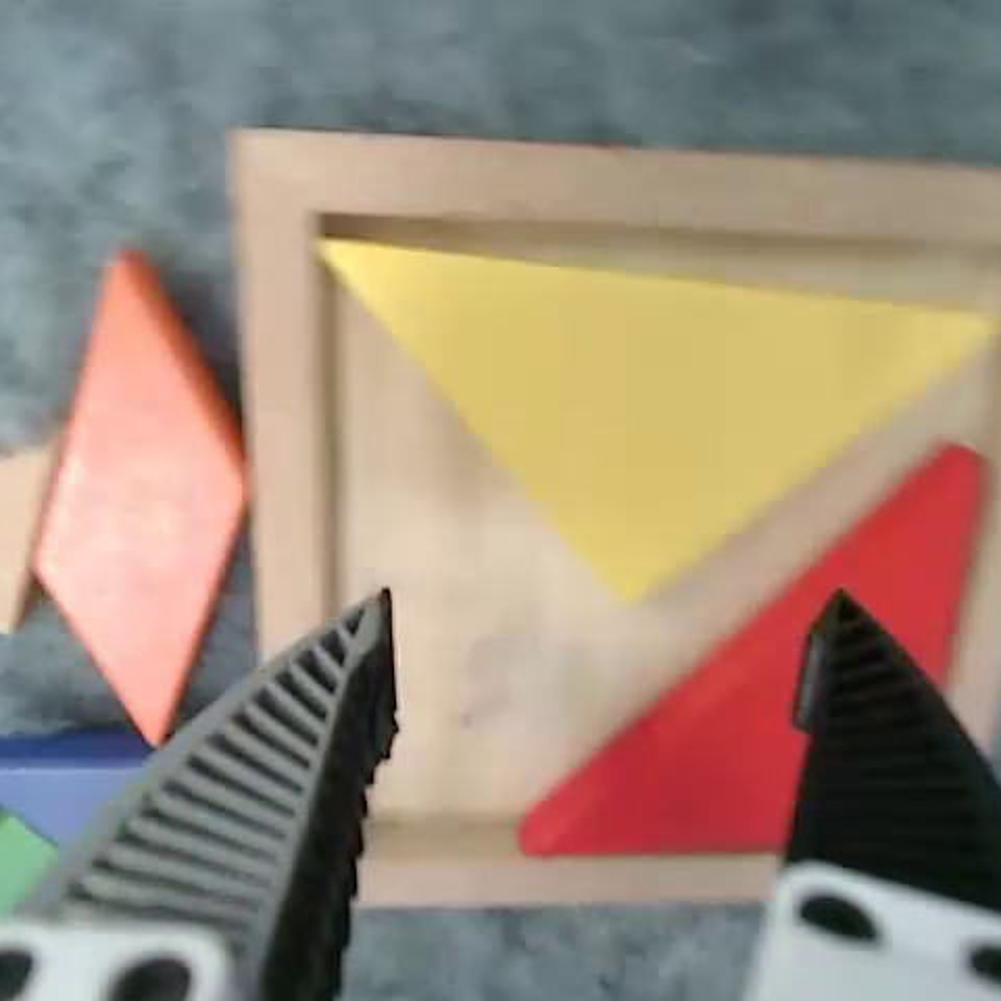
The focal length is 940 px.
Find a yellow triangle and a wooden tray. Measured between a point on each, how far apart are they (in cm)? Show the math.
Yellow triangle: at (660, 397), depth ~ 13.7 cm
Wooden tray: at (660, 178), depth ~ 12.6 cm
Offset in the image plane ~ 2.8 cm
Depth offset = 13.7 - 12.6 = 1.1 cm
Distance = sqrt(offset in the image plane**2 + depth offset**2) = sqrt(2.8**2 + 1.1**2) = 3.0 cm
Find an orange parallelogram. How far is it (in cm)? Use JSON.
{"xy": [138, 491], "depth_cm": 13.5}
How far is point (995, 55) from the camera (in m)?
0.13
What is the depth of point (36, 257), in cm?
13.1
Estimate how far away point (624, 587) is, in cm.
14.9
